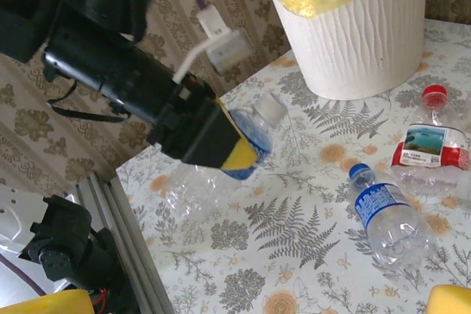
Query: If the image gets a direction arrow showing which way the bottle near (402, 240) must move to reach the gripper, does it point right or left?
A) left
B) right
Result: A)
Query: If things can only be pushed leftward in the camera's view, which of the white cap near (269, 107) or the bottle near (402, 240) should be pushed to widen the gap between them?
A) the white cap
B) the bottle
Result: A)
